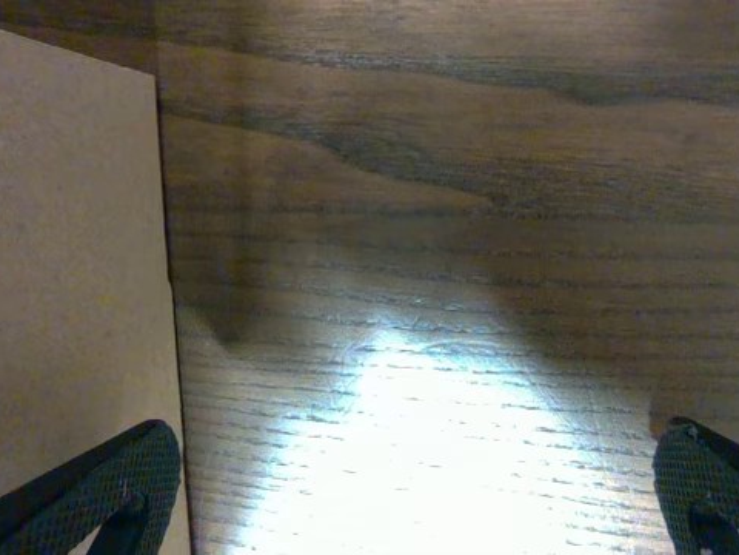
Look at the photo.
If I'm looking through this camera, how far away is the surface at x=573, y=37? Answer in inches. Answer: 3.4 inches.
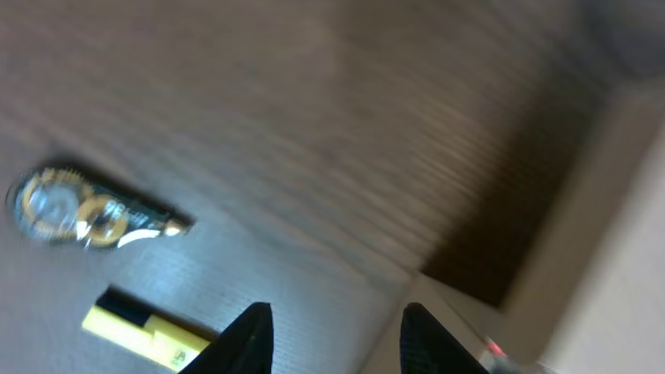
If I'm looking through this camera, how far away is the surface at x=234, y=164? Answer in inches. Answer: 9.5 inches.
